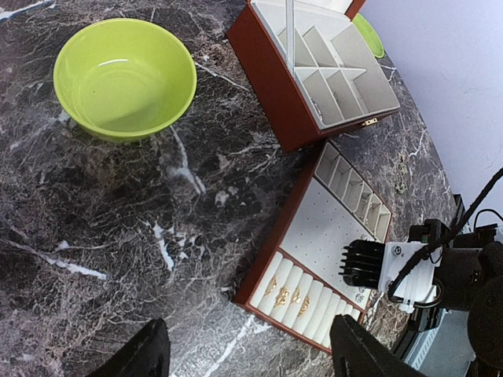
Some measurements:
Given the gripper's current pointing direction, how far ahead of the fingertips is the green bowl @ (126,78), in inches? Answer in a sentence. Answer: Counting only the direction the gripper points, the green bowl @ (126,78) is ahead of the jaw tips by 6.8 in.
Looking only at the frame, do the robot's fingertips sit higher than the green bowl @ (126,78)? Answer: No.
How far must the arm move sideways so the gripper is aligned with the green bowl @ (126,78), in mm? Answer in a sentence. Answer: The lateral move that lines the hand up with the green bowl @ (126,78) is 110 mm to the left.
